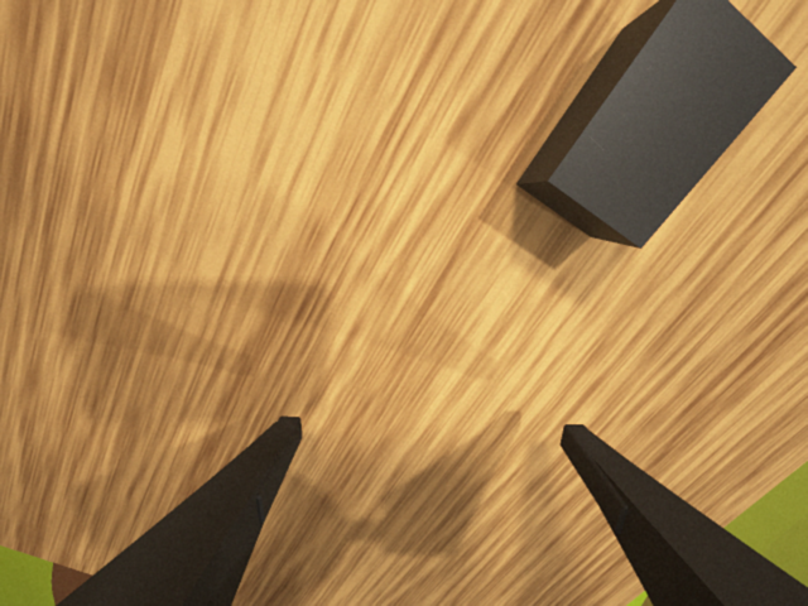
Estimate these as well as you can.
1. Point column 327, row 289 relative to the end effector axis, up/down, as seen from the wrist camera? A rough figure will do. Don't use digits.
up by forty-two millimetres
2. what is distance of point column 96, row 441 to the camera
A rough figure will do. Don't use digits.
one hundred thirty-four millimetres
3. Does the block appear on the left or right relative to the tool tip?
right
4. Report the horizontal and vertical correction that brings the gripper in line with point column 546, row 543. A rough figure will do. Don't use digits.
right by sixty millimetres, down by eighty-seven millimetres
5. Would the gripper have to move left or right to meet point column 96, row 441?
left
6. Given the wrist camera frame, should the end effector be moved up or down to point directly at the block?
up
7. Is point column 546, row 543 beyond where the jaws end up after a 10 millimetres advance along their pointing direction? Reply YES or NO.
YES
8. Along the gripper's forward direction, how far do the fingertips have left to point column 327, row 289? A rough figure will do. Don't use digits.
twenty-two millimetres
